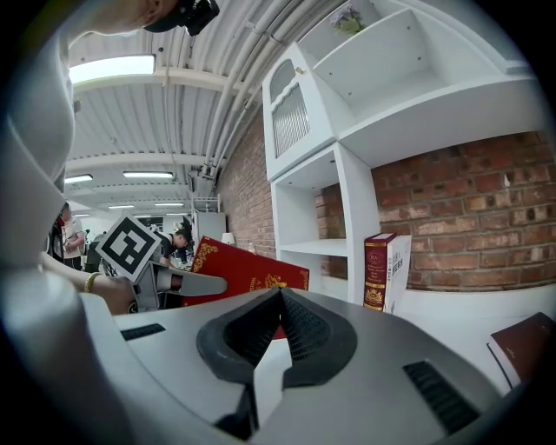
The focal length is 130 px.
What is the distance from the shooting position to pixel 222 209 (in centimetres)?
266.7

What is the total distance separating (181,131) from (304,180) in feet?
8.790

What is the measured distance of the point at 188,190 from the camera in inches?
125.61

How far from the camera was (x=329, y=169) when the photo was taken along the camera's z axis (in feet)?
1.239

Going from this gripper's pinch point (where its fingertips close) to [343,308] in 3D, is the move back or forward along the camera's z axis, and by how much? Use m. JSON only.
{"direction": "back", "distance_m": 0.035}

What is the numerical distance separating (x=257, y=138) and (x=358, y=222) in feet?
4.816

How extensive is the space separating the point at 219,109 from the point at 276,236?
171.1 centimetres

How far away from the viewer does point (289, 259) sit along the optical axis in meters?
0.483

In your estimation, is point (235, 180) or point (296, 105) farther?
point (235, 180)

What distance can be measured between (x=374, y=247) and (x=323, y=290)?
0.409 metres

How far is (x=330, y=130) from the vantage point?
10.03 inches

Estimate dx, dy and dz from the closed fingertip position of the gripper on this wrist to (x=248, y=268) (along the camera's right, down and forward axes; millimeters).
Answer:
(-46, 24, 103)

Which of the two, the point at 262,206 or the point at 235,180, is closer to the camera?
the point at 262,206

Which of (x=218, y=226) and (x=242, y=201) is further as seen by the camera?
(x=218, y=226)

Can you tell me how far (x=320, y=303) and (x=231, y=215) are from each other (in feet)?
7.372

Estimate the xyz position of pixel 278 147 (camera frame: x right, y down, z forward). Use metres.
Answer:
(-0.008, -0.277, 0.443)

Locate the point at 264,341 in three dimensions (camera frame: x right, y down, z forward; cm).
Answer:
(-1.2, 8.7, 7.7)

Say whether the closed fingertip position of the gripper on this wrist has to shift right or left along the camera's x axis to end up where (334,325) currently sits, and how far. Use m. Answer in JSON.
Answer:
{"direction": "right", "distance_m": 0.034}

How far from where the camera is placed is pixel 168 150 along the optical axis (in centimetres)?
204.6

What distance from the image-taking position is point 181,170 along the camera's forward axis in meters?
2.744

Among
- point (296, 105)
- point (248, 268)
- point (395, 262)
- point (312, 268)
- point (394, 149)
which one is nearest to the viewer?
point (248, 268)

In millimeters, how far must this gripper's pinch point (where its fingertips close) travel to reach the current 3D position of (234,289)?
120

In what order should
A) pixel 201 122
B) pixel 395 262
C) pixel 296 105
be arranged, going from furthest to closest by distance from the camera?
1. pixel 201 122
2. pixel 296 105
3. pixel 395 262

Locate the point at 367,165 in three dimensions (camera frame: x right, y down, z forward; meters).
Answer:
(0.295, -0.193, 0.376)

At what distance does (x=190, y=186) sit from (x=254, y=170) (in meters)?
2.778

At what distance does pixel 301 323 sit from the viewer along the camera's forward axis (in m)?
0.076

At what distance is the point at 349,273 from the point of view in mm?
251
